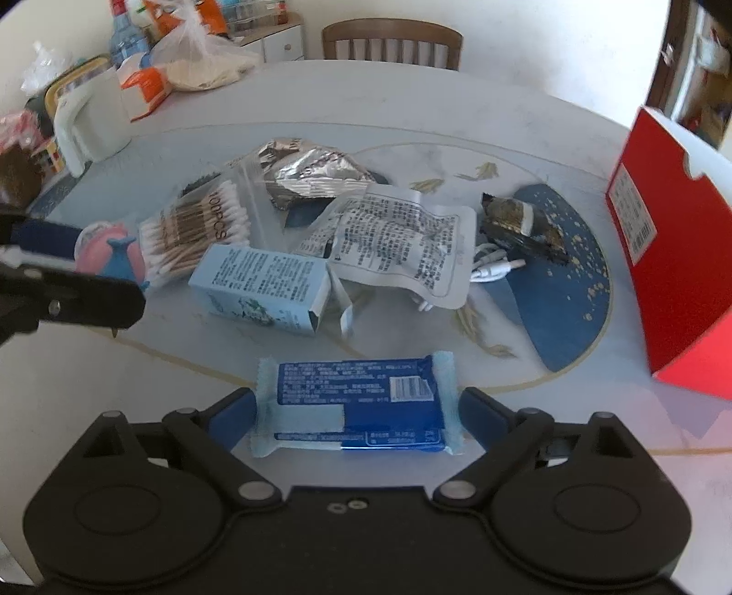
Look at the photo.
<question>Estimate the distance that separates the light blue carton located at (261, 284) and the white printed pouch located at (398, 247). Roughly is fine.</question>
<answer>around 7 centimeters</answer>
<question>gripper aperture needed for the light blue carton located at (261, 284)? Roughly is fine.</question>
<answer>around 3 centimeters</answer>
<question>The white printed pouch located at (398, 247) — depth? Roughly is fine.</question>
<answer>around 16 centimeters</answer>
